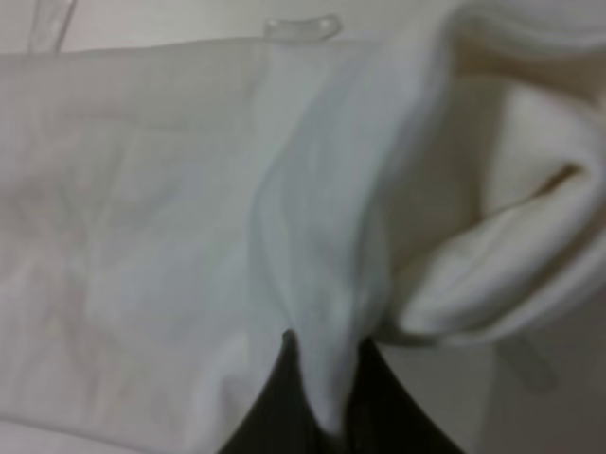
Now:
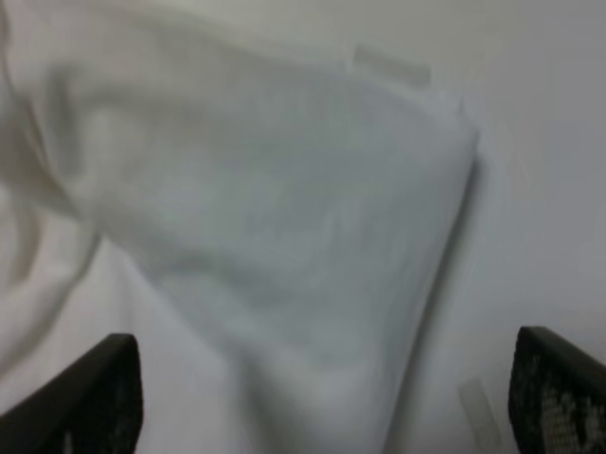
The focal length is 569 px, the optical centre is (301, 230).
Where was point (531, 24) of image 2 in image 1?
out of view
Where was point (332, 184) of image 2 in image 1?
[261, 146]
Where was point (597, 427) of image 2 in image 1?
on the gripper
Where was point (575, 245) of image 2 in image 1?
[525, 117]
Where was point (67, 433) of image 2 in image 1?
on the gripper
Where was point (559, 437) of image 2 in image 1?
on the gripper
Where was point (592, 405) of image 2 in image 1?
on the gripper
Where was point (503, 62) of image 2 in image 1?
out of view
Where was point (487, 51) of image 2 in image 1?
out of view
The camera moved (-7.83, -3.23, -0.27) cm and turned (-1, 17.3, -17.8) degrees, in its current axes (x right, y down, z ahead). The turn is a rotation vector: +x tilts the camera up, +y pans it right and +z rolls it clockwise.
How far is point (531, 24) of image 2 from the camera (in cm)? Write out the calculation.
In image 1: out of view, so can't triangulate
Depth by eye ≈ 21.1 cm
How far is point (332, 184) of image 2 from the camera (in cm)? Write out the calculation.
In image 1: (261, 146)
Lens distortion: small
Without the rotation = (261, 146) rotated by (1, -17.3, 17.8) degrees = (114, 94)
Parallax in x = 114 − 332 = -218 px
Pixels from centre = 114 − 301 = -187 px
Depth = (focal length × move right − pixels from centre × move ahead) / parallax = (569 × (-7.83) − (-187) × (-0.27)) / (-218) = (-4455.27 − 50.49) / (-218) = -4505.76 / (-218) = 20.7 cm
